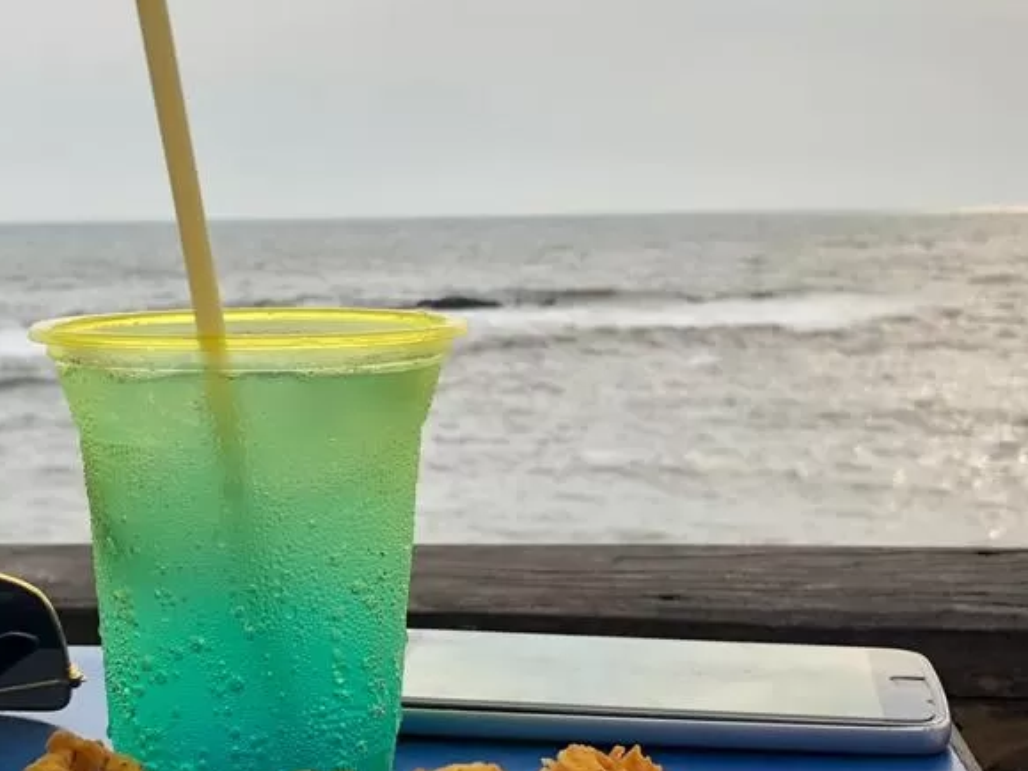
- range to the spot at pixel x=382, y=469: 561mm
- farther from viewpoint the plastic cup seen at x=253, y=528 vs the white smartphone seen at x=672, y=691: The white smartphone
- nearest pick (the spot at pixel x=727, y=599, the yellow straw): The yellow straw
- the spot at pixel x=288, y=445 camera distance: 548mm
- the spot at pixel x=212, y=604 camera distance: 558mm
